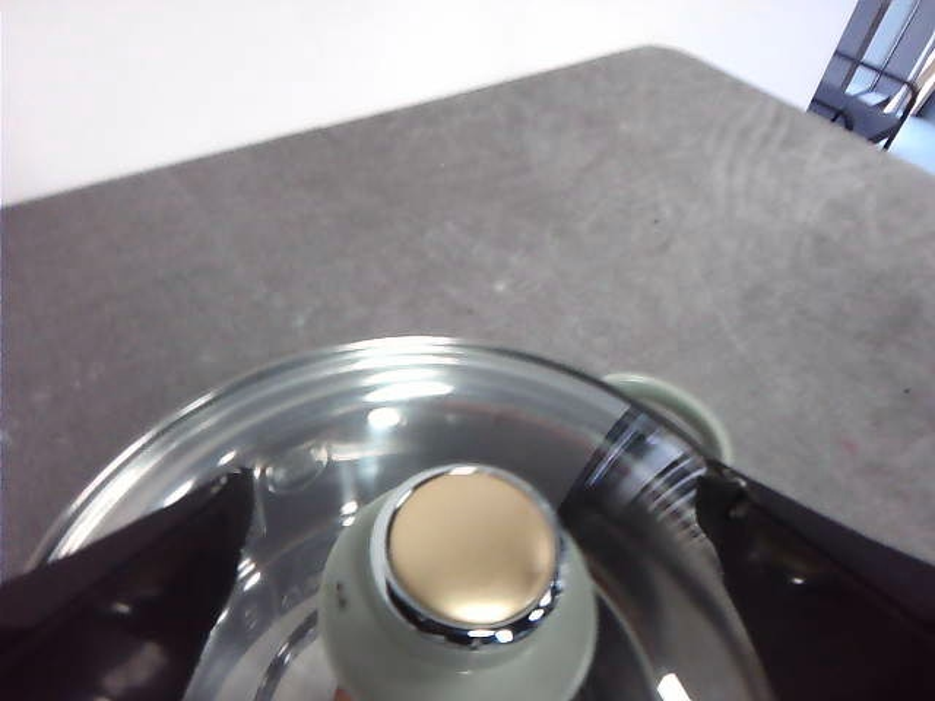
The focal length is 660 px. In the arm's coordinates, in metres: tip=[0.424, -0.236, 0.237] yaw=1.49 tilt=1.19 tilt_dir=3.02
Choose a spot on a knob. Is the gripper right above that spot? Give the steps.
Knob: at (471, 561)
Going straight down, the gripper lands at: (467, 555)
Error right in the image ≈ 0.000 m
Error up in the image ≈ -0.002 m
Image right, in the arm's axes = (cos(yaw), sin(yaw)) = (cos(1.49), sin(1.49)) = (0.081, 0.997)
Image up, in the arm's axes = (-sin(yaw), cos(yaw)) = (-0.997, 0.081)
Move = error right × image right + error up × image up = 0.000 × (0.081, 0.997) + (-0.002) × (-0.997, 0.081) = (0.002, 0.000) m
New position = tip + move = (0.424, -0.236) + (0.002, 0.000) = (0.426, -0.236) m
Distance to move = √(0.002² + 0.000²) = 0.002 m
Lined up (within 0.02 m)? 0.002 < 0.02, so yes
